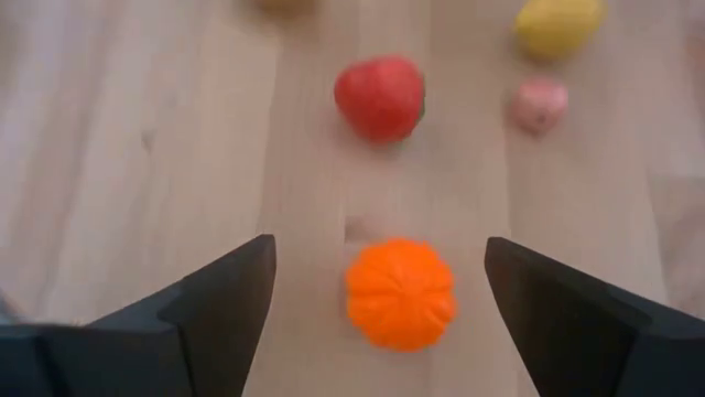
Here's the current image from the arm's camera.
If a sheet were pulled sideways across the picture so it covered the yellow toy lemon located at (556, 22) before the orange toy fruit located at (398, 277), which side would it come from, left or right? right
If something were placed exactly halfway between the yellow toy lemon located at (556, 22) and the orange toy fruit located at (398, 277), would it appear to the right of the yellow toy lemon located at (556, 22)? no
